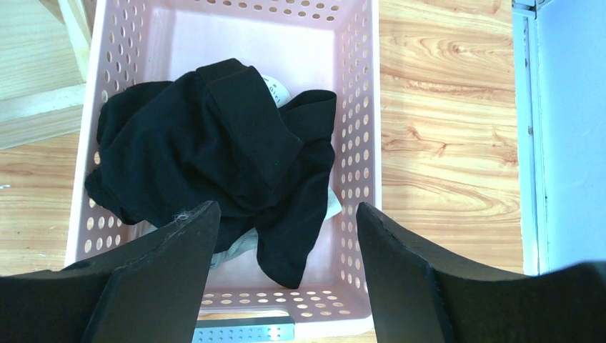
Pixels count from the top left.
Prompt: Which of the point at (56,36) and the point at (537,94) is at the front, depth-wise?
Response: the point at (56,36)

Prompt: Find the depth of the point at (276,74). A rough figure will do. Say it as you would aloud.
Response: twelve inches

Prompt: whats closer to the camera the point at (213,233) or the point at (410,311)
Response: the point at (410,311)

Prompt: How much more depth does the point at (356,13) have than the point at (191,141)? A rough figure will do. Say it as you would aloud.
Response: three inches

